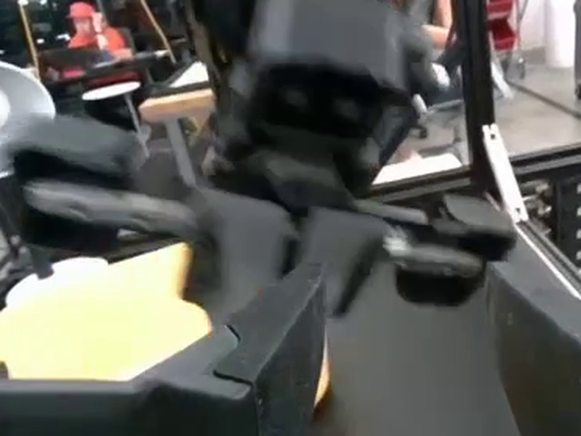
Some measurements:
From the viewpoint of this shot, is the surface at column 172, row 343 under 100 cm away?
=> Yes
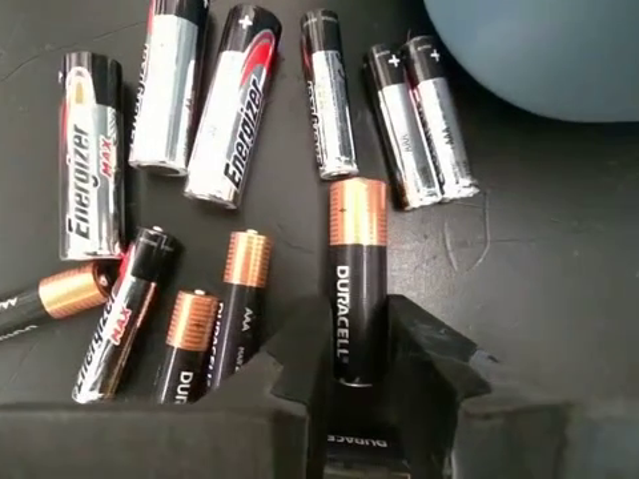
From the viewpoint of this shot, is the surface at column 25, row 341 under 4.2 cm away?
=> No
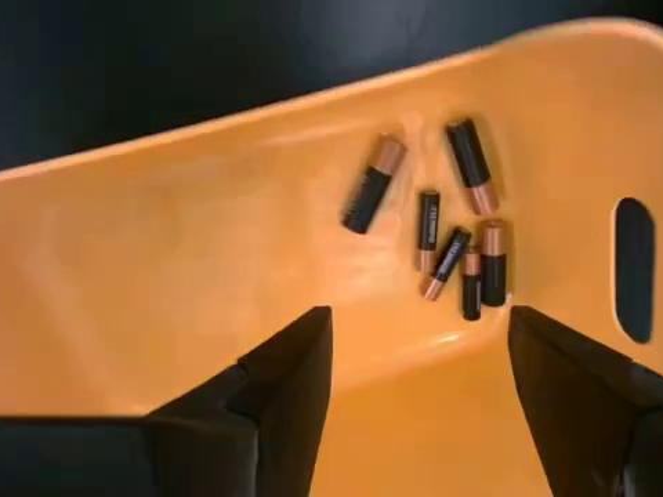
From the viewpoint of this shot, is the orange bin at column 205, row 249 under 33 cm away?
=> Yes
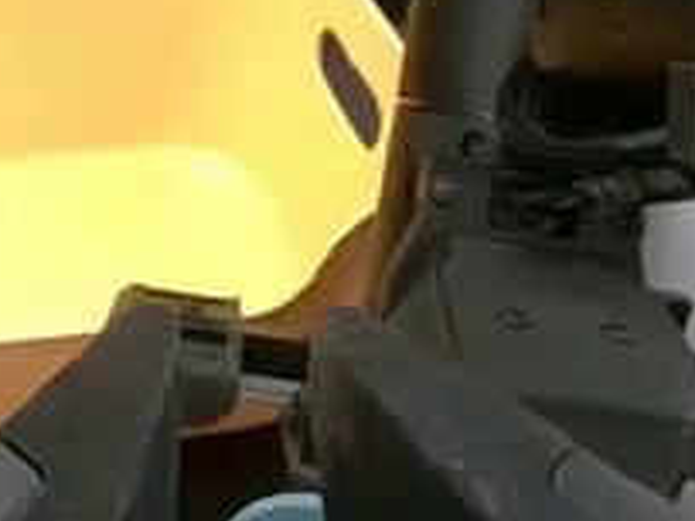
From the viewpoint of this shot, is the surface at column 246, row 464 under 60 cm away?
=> Yes
